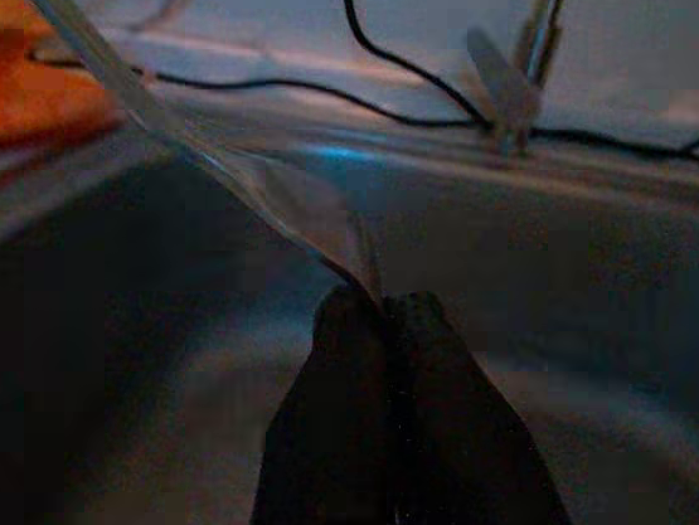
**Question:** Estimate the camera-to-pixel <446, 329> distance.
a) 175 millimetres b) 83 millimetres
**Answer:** b

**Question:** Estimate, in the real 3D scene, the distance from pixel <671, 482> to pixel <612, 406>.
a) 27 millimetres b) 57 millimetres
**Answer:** b

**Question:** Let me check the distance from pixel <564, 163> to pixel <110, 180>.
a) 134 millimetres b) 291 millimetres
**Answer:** b

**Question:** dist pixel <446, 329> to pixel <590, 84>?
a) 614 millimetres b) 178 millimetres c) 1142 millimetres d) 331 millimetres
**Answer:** d

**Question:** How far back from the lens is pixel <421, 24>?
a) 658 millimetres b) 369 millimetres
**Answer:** b

